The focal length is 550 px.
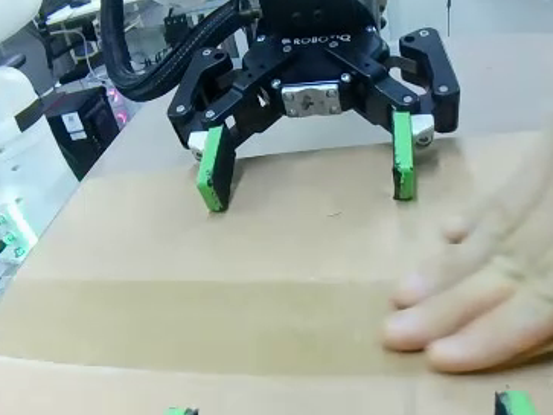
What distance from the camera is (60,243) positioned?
0.287 metres

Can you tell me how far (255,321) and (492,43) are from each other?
2.066 feet

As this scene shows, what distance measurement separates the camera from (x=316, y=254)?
0.235 meters

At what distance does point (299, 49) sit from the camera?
29.3 cm

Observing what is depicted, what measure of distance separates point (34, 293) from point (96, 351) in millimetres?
78

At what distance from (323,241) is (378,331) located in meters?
0.059

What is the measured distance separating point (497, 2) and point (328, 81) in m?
3.461

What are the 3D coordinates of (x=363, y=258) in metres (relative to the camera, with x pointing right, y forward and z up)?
(0.036, 0.226, -0.021)

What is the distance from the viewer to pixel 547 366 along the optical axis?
0.162m

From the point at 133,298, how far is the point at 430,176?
152 millimetres

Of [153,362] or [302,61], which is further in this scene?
[302,61]

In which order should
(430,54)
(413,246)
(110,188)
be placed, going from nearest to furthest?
(413,246) < (430,54) < (110,188)

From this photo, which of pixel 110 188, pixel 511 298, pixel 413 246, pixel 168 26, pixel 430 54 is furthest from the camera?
pixel 168 26

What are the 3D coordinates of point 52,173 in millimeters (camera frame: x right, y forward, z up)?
(-303, 708, 50)

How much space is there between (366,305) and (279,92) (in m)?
0.137

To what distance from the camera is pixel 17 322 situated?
0.239 metres

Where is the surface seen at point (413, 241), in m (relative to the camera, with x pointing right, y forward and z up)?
(0.058, 0.228, -0.014)

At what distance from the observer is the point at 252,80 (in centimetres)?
28.1

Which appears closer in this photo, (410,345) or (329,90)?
(410,345)

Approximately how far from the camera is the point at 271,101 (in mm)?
301

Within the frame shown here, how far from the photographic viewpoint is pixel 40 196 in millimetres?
698

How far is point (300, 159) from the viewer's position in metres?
0.303
